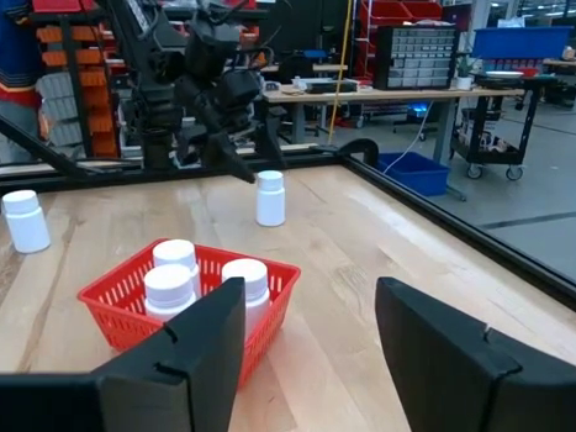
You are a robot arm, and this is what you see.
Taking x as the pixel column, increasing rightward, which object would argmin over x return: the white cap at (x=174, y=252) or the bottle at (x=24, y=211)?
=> the bottle
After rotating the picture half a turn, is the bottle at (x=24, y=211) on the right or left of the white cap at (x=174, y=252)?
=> right
